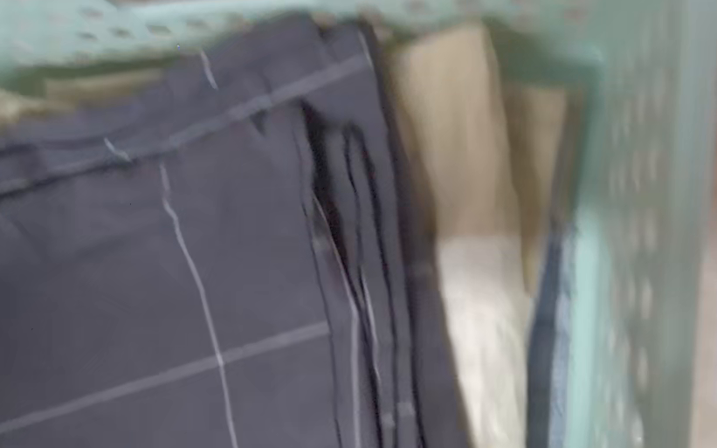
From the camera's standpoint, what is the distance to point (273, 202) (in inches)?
6.61

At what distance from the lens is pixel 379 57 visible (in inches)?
6.68

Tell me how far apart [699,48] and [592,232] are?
0.243 feet

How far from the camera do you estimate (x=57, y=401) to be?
0.183 m

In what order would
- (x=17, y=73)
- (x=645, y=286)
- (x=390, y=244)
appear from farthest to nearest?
(x=17, y=73) → (x=390, y=244) → (x=645, y=286)

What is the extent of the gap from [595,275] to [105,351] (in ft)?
0.508

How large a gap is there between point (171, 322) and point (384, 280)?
6.8 centimetres

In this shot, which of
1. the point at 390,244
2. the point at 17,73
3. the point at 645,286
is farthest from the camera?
the point at 17,73

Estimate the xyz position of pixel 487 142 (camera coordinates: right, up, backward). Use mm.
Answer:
(35, 19, -169)

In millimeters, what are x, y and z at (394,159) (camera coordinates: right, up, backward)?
(9, 15, -167)

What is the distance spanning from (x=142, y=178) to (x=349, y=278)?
6.8 cm

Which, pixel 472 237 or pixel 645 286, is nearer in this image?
pixel 645 286

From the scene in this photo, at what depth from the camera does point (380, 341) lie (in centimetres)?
16.2

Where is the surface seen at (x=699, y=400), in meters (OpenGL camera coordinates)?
(0.109, -0.054, -0.189)

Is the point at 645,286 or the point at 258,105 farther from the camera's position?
the point at 258,105

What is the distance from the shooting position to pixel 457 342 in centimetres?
16.9

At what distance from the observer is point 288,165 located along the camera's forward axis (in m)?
0.166

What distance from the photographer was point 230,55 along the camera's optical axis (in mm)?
173

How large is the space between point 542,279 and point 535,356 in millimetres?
22

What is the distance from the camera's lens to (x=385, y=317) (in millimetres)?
162

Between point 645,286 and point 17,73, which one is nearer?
point 645,286

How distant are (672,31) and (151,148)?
0.442 ft

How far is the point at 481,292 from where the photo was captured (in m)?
0.169
